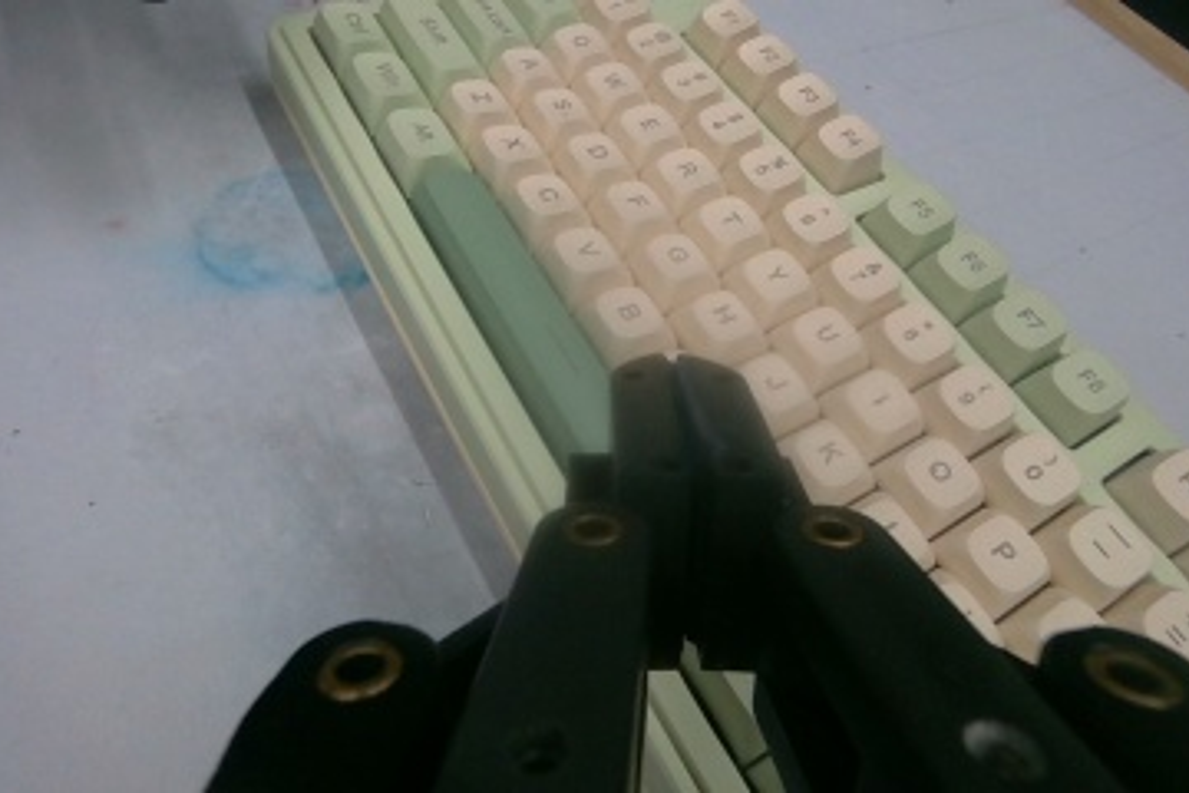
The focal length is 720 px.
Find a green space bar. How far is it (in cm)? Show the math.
Position in the image: (549, 358)
Opposite edges: (483, 329), (549, 291)
Apparent size = √((549 − 483)² + (329 − 291)²) = 76 px
Real size ≈ 1.6 cm
Distance = focal length × real size ÷ apparent size = 720 × 1.6 ÷ 76 = 15.2 cm
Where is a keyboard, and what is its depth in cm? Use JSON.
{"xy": [622, 193], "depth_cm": 17.4}
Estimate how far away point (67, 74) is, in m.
0.202
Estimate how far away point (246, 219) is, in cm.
18.6
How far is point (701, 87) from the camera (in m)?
0.196
